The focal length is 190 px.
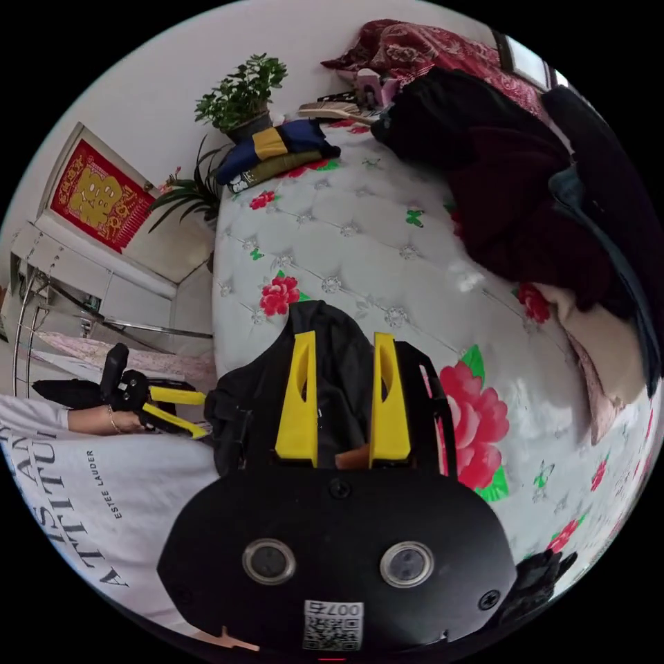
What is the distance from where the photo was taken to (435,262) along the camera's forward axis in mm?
325

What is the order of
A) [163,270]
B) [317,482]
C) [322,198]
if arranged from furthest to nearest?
[163,270] → [322,198] → [317,482]

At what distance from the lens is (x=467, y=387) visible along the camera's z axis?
0.841ft

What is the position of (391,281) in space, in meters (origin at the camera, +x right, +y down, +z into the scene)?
(0.106, -0.104, 0.335)

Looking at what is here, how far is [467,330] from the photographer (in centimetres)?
27.9

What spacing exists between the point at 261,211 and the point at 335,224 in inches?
10.34

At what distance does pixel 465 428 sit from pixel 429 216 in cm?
42.9

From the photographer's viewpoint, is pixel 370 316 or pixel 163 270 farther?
pixel 163 270

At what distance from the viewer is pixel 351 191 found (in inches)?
16.72

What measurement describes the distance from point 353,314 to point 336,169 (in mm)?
501

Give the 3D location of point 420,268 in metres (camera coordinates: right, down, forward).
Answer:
(0.164, -0.130, 0.328)

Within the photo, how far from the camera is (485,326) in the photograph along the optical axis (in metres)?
0.274

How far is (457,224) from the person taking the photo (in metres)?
0.336

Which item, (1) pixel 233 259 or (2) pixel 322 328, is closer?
(2) pixel 322 328

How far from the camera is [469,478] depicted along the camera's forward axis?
21.4 cm

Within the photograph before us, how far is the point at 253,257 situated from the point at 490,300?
52.7 cm

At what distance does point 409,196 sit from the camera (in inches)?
15.02

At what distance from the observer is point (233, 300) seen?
41.4 centimetres

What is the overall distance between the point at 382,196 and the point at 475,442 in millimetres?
553

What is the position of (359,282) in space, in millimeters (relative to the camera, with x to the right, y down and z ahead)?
(49, -105, 352)

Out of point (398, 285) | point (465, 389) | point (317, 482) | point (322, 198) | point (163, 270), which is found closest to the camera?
point (317, 482)

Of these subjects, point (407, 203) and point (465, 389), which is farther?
point (407, 203)

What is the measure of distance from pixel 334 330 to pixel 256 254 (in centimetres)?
29.9
